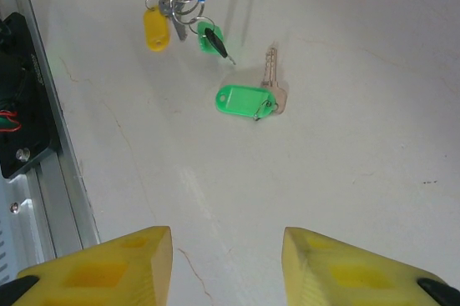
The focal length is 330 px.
Q1. Suppose the robot spins its wrist half a turn around the camera's viewing axis. Would the yellow key at pixel (156,29) then appear left or right of the green key at pixel (251,102)?
A1. right

Q2. Which direction, left or right, would the yellow key at pixel (156,29) travel in this view if relocated farther from the gripper on the same side?
A2. left

